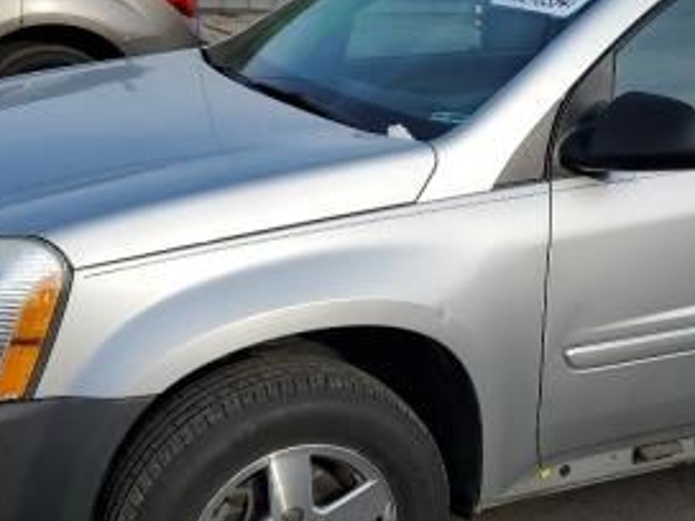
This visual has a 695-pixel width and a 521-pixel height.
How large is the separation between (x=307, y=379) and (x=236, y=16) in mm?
12066

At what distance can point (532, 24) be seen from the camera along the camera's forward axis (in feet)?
10.8

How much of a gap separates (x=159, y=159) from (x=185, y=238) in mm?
339

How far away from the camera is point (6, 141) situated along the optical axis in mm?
3214

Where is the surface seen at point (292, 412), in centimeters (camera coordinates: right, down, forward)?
(-11, 31, 277)

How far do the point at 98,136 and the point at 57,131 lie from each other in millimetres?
132

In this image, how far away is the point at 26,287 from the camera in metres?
2.62

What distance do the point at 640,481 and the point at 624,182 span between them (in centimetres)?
126

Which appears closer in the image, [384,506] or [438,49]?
[384,506]

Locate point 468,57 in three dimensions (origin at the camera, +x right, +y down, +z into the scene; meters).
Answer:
(0.30, -0.51, 3.35)

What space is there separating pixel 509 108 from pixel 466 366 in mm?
589

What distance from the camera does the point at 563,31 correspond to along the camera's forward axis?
314 centimetres

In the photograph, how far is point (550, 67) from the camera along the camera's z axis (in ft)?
10.1

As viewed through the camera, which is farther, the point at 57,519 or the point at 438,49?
the point at 438,49

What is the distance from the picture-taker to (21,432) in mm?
2625

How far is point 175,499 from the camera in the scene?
2707mm

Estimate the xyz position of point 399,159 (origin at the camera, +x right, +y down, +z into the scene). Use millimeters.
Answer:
(114, -218, 2915)

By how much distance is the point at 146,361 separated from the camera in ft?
8.67

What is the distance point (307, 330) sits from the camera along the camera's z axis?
2.79m

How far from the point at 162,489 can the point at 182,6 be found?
487cm
